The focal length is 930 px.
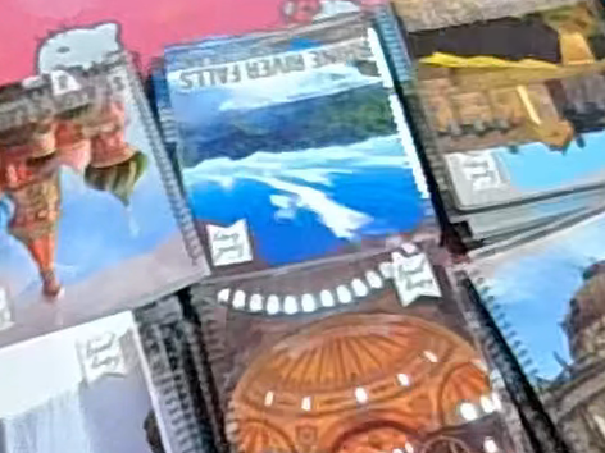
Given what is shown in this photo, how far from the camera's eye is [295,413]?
1.640ft

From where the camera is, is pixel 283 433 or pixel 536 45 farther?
pixel 536 45

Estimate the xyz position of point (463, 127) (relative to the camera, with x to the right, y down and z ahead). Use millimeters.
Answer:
(105, -64, 607)

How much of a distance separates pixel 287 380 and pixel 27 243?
18.5 cm

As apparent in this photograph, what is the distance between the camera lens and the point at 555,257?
54.8 centimetres

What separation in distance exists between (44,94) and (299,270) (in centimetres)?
22.7

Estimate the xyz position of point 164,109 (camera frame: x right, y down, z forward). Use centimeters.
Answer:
(-9.1, -7.7, 62.4)

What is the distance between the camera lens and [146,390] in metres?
0.51

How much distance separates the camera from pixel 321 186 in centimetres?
58.8

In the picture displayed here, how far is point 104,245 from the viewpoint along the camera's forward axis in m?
0.56

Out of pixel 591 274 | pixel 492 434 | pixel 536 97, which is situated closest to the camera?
pixel 492 434

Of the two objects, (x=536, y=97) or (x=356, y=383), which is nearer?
(x=356, y=383)

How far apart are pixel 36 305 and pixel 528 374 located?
28.5 cm

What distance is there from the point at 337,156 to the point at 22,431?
0.25m

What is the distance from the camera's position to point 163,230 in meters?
0.56

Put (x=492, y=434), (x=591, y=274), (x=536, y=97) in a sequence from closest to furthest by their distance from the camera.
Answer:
(x=492, y=434) < (x=591, y=274) < (x=536, y=97)

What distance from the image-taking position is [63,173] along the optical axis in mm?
598

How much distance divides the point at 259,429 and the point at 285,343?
0.176ft

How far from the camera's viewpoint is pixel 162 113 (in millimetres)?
622

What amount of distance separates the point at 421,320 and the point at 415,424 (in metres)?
0.06

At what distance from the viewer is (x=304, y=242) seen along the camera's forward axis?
0.56 metres

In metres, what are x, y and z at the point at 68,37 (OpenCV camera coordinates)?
(-0.180, -0.145, 0.728)

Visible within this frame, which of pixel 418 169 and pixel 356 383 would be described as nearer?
pixel 356 383
